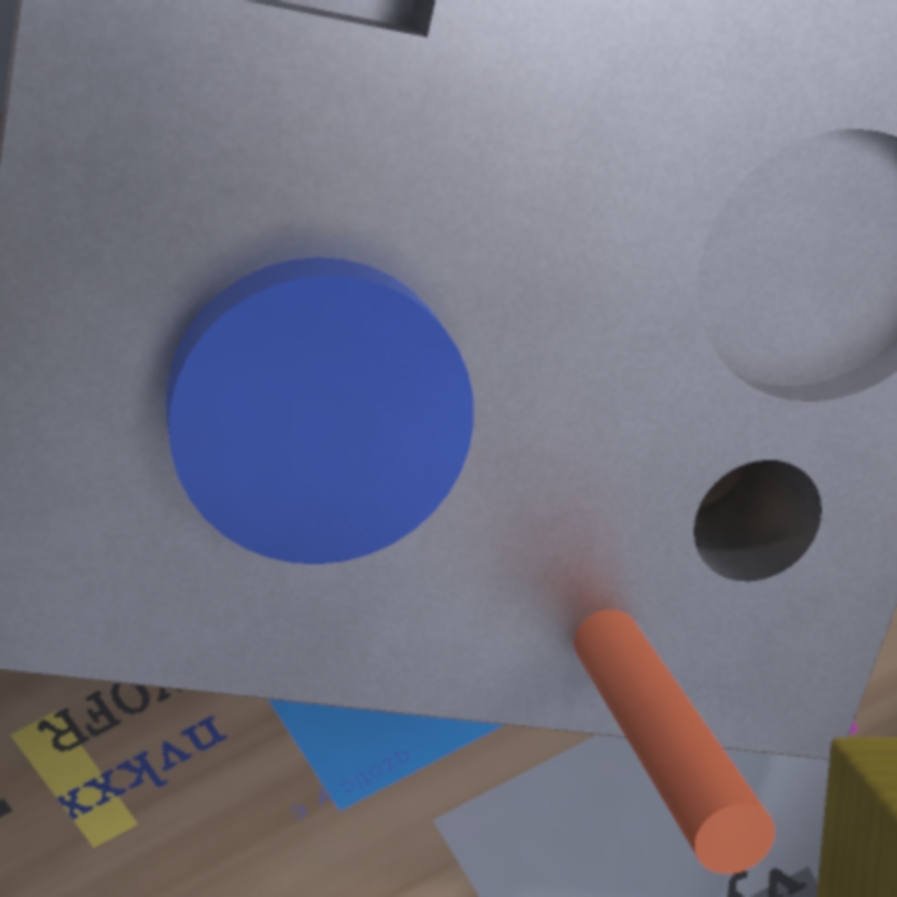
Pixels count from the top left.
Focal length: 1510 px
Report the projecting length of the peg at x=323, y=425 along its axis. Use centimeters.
0.8
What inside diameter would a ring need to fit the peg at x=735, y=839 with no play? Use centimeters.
0.9
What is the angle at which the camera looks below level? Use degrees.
65
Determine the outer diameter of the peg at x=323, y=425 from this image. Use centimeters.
3.5
